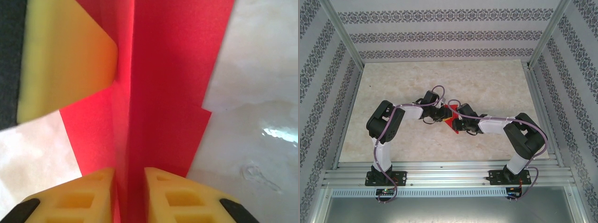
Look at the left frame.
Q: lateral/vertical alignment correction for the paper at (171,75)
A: 18 mm right / 41 mm up
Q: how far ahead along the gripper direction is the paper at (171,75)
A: 19 mm
